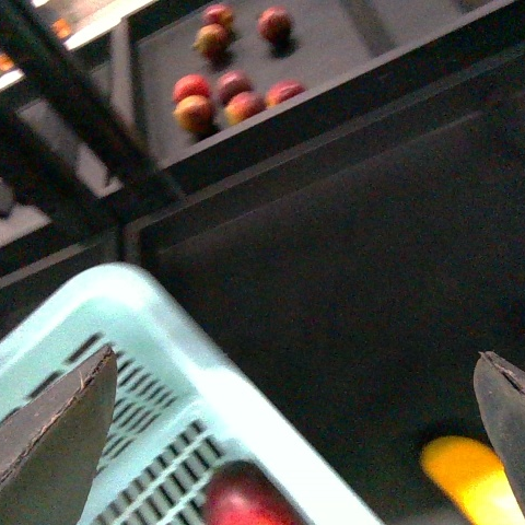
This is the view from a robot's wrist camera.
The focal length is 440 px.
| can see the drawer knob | False |
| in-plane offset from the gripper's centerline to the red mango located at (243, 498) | Left by 1 in, down by 11 in |
